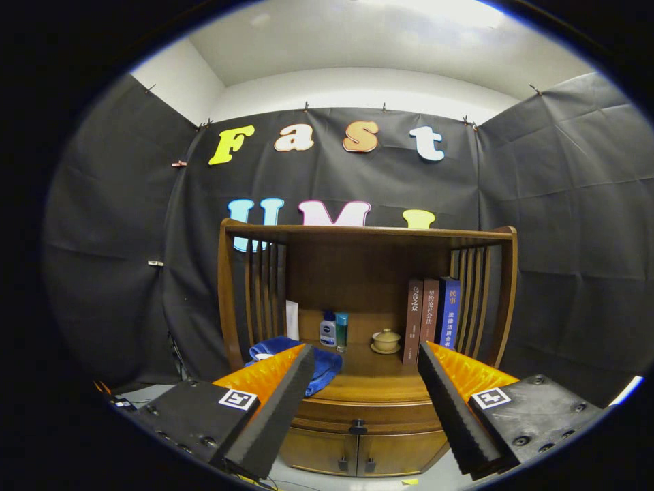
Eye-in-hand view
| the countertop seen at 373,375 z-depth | 450 mm |
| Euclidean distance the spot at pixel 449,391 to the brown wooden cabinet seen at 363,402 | 393 mm |
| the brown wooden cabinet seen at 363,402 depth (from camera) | 337 mm |
